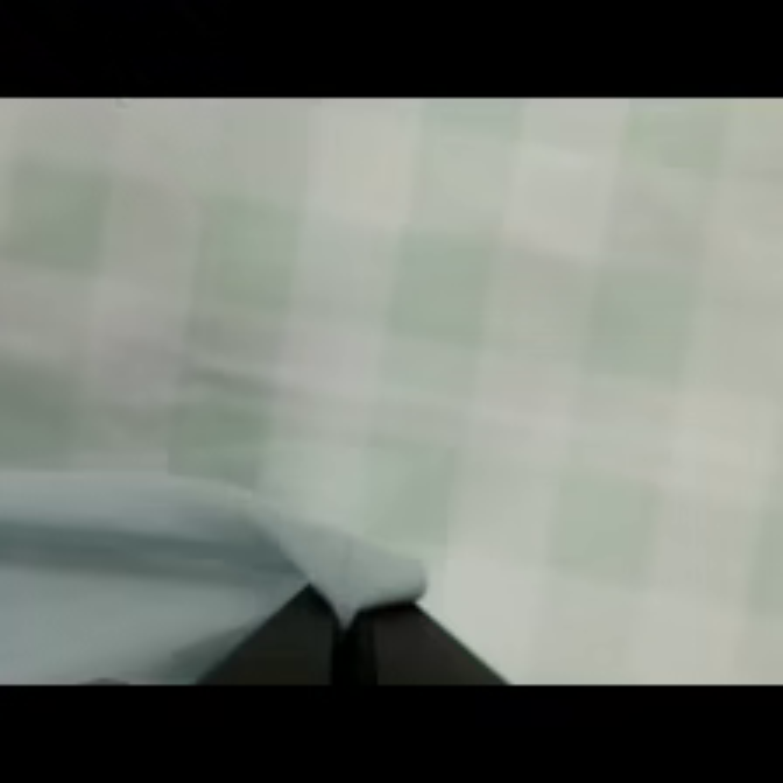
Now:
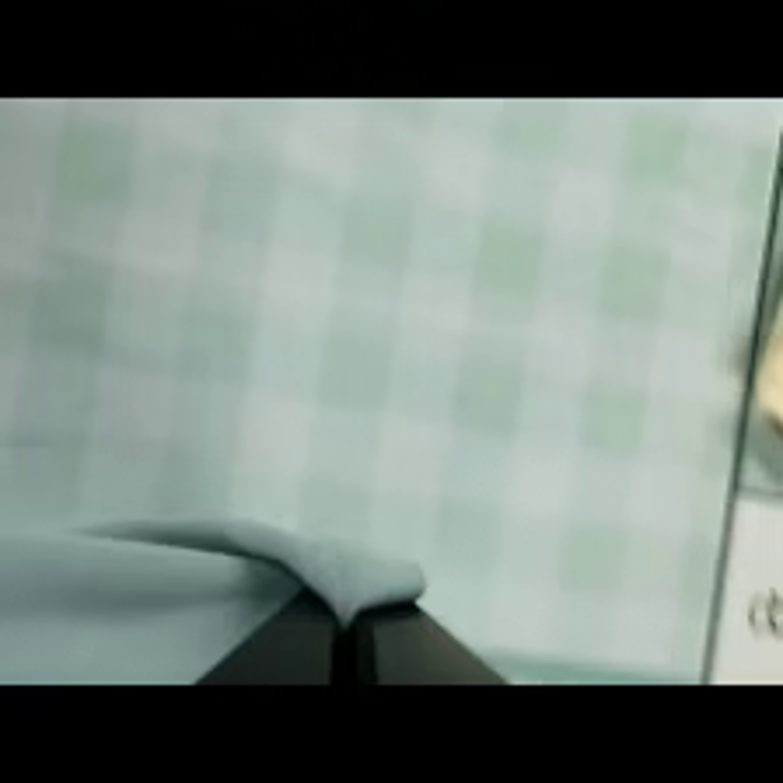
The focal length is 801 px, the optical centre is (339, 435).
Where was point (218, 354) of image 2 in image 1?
[414, 482]
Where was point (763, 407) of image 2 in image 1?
out of view
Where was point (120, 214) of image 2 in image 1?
[289, 291]
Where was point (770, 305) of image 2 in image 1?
out of view
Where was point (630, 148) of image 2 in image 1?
out of view
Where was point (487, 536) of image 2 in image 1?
out of view
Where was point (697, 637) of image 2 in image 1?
out of view
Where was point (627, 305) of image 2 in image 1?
out of view
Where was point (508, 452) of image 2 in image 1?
out of view
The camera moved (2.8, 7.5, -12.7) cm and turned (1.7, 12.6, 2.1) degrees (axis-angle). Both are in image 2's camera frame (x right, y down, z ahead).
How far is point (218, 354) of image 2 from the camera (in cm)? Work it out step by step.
Same point in image 1: (414, 482)
Lens distortion: small
Corrected for the turn = (414, 482) rotated by (-1.7, -12.6, -2.1) degrees = (239, 507)
Parallax in y = 507 − 354 = 153 px
Pixels from centre = 507 − 435 = 72 px
Depth = (focal length × move down − pixels from centre × move ahead) ÷ parallax = (801 × 7.5 − 72 × (-12.7)) ÷ 153 = (6007.5 − (-914.4)) ÷ 153 = 6921.9 ÷ 153 = 45.2 cm
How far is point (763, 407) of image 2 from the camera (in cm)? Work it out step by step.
Same point in image 1: out of view, so can't triangulate
Depth by eye ≈ 47.9 cm
